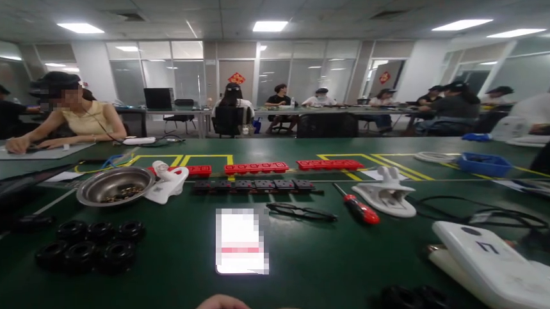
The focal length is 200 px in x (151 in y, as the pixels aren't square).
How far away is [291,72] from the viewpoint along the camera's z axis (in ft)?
18.208

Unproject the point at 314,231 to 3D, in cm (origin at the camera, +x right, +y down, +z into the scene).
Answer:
(6.9, 18.9, 40.6)

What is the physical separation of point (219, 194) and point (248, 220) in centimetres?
13.3

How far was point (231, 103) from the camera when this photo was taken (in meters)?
2.307

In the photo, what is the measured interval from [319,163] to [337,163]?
6.2cm

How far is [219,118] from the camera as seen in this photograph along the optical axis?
249.6 cm

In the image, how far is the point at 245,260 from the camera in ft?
1.004

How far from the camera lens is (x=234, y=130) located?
264.2 centimetres

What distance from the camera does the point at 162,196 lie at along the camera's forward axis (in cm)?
43.0

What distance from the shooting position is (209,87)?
4.794m

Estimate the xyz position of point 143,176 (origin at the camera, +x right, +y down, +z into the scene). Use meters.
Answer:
(-0.345, 0.080, 0.466)

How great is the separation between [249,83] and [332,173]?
523.9 cm

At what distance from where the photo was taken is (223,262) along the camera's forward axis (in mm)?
293

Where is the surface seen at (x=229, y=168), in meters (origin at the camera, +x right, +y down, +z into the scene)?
(-0.136, 0.058, 0.587)

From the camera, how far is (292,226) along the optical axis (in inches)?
16.19

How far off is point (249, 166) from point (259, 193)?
0.126 m

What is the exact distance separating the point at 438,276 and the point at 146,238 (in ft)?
1.447
